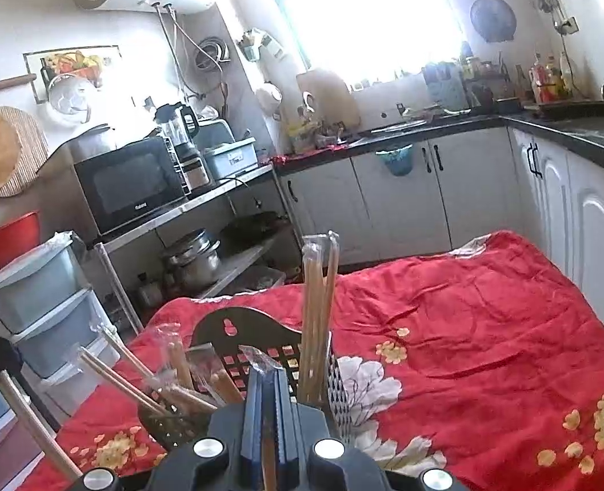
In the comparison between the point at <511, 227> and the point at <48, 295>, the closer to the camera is the point at <48, 295>.
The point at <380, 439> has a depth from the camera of 289 millimetres.
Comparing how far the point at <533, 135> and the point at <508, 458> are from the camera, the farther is the point at <533, 135>.
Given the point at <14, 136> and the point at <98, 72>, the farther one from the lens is the point at <98, 72>.
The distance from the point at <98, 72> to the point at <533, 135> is 1913 millimetres.
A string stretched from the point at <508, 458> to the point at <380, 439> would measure 125 millimetres.
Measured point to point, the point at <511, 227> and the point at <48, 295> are 1968 millimetres apart.
